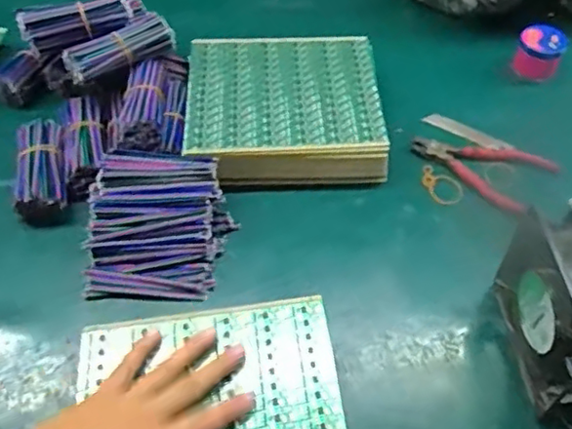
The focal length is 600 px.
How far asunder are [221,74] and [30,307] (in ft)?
0.92

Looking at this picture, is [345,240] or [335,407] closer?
[335,407]

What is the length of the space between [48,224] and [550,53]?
56.1 cm

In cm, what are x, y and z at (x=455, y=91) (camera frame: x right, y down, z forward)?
(20.8, -15.2, 71.2)

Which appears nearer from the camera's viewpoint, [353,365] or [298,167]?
[353,365]

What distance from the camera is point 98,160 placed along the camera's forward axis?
1.785 feet

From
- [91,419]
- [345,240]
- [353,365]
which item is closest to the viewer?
[91,419]

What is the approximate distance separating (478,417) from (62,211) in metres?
0.40

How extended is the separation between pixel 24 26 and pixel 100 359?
1.099 feet

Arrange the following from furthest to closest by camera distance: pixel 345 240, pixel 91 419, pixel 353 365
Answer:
pixel 345 240
pixel 353 365
pixel 91 419

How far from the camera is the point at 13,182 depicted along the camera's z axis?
1.973 ft

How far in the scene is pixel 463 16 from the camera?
72.3 centimetres

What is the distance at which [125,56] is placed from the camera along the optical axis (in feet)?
1.94

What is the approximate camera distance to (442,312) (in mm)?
518

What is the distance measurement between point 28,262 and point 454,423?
1.243 feet

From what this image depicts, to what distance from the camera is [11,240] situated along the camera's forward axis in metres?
0.57

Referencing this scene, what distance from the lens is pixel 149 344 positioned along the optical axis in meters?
0.50

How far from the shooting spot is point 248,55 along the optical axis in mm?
639

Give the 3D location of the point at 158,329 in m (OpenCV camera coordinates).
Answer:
(-0.101, 0.091, 0.509)

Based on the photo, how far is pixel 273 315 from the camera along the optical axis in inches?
20.29

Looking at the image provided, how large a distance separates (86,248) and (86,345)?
0.08 meters

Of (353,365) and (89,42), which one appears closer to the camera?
(353,365)

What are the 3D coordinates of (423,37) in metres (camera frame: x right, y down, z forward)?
(0.177, -0.228, 0.744)
